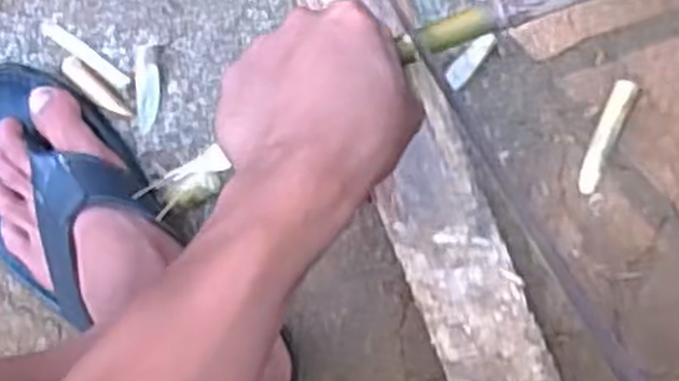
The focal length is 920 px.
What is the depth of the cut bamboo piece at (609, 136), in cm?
55.8
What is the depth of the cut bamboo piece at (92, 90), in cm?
60.6
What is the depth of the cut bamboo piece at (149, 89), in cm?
60.2
